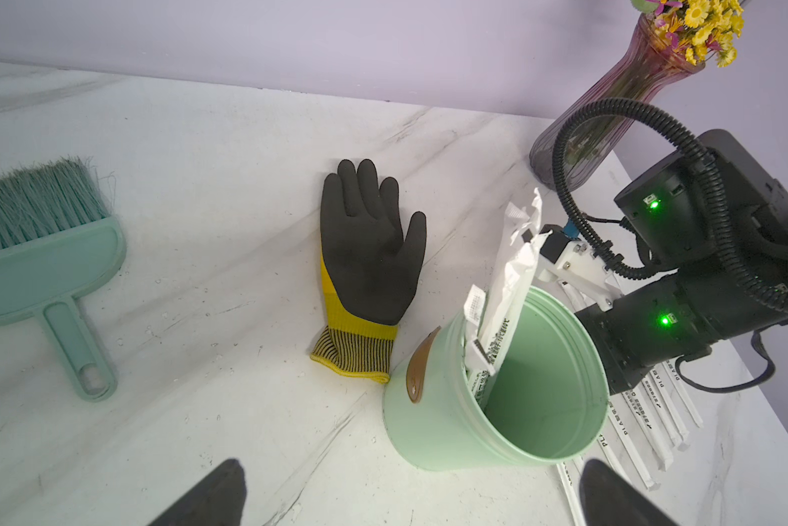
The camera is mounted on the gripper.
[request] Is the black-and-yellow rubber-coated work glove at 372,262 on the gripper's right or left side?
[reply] Left.
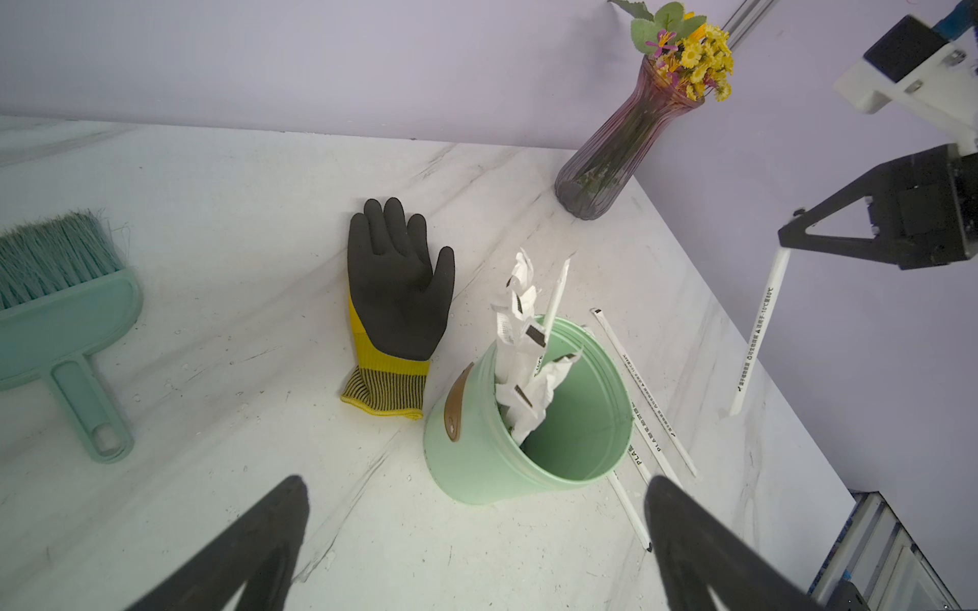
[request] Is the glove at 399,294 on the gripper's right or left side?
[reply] Left.
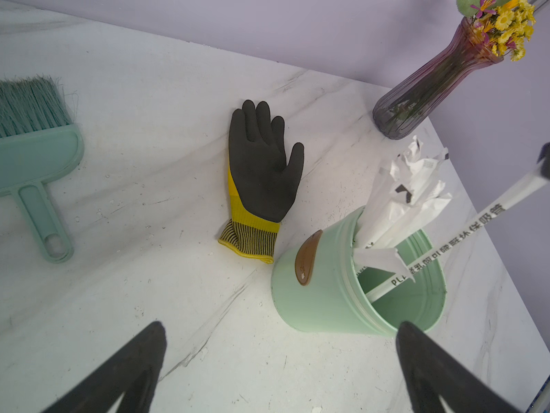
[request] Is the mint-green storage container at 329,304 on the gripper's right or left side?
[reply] Right.
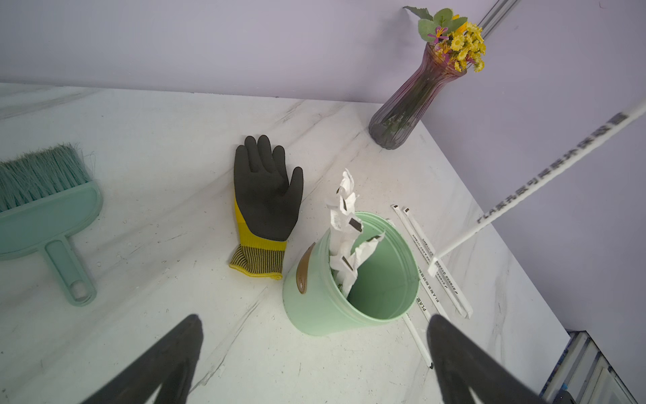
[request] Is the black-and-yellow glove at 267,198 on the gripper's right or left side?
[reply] Left.
